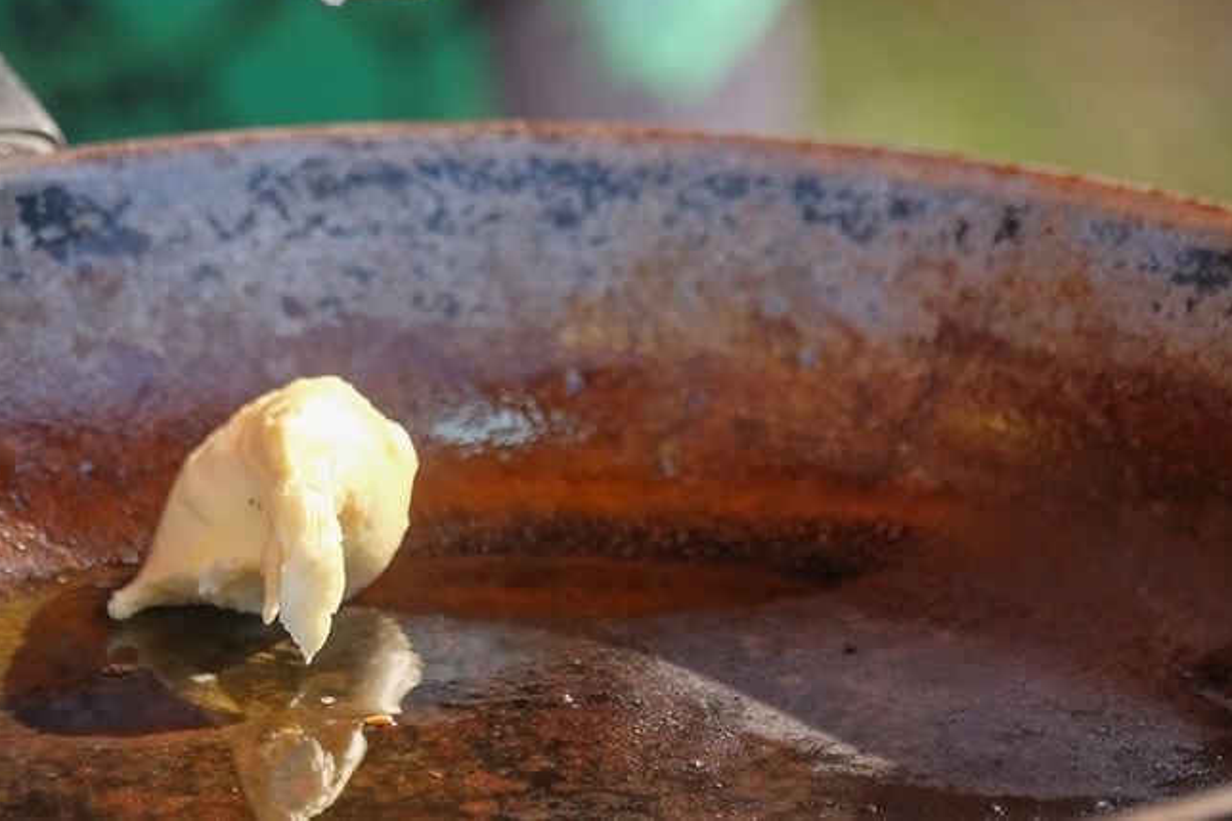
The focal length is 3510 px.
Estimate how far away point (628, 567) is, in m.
0.430
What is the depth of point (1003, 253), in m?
0.444
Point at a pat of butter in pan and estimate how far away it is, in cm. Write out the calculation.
Position in the image: (284, 511)
Edge pixels: (115, 617), (398, 425)
Size in pixels = √((398 − 115)² + (617 − 425)²) = 342 px
True size ≈ 4.0 cm
Depth = focal length × true size ÷ size in pixels = 3510 × 4.0 ÷ 342 = 41.1 cm
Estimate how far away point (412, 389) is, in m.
0.457
